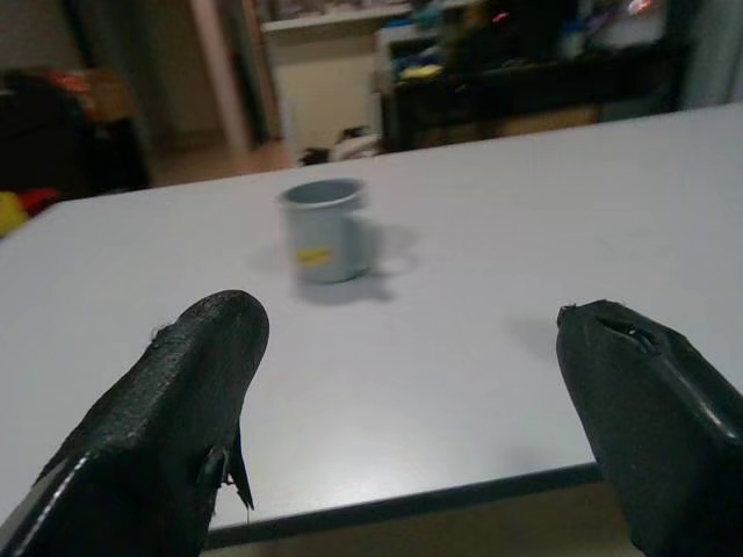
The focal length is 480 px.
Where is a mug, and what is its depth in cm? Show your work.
Pixel: (326, 240)
Edges: (289, 232), (360, 229)
Apparent size = √((360 - 289)² + (232 - 229)²) = 71 px
Real size ≈ 6.2 cm
Distance = focal length × real size / apparent size = 480 × 6.2 / 71 = 41.9 cm
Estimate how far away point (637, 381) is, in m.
0.075
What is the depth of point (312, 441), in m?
0.277
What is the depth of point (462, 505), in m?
0.235
